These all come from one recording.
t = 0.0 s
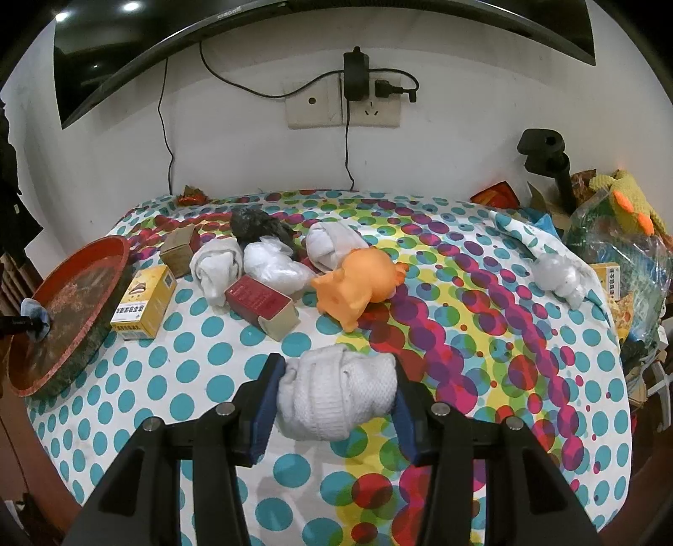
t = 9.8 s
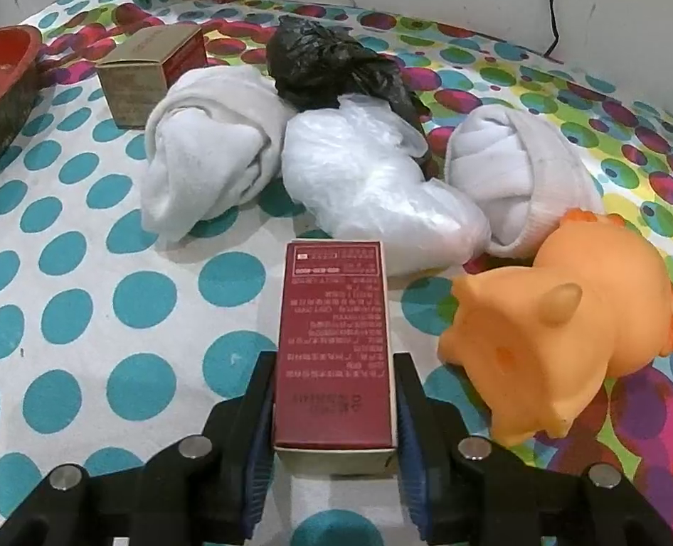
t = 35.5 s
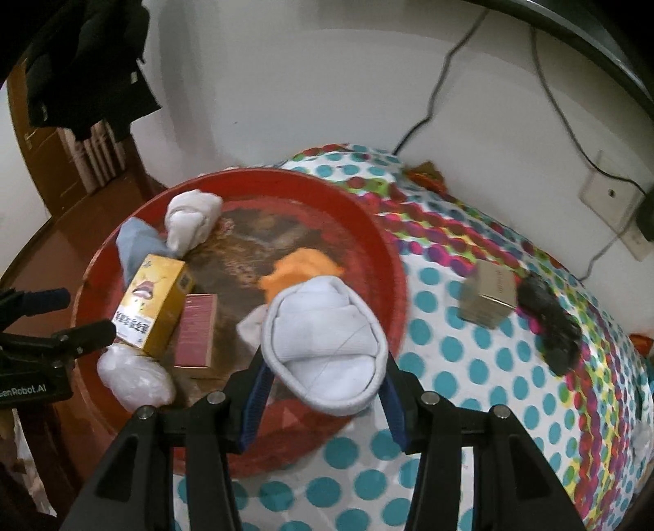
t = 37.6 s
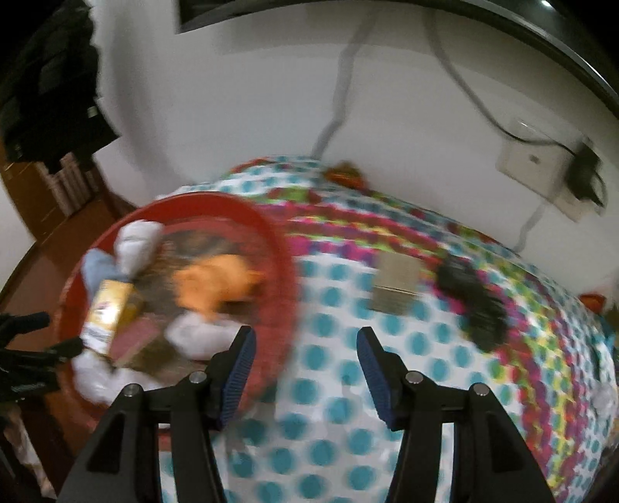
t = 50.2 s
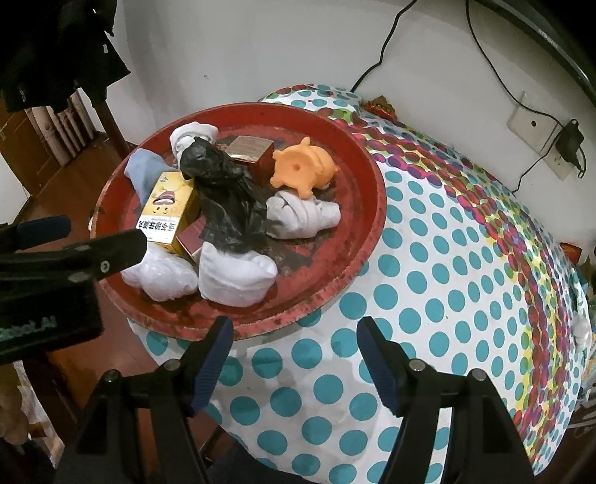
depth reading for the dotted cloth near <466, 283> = 20.4 centimetres.
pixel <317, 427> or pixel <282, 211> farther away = Pixel <282, 211>.
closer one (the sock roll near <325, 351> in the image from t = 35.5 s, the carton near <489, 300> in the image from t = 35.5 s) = The sock roll.
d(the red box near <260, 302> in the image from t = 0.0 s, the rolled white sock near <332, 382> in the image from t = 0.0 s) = 13.1 centimetres.
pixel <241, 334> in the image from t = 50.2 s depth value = 14.1 centimetres.
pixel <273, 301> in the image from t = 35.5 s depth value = 10.2 centimetres.
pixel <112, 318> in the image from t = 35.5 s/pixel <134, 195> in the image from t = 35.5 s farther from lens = Pixel <134, 195> in the image from t = 35.5 s.
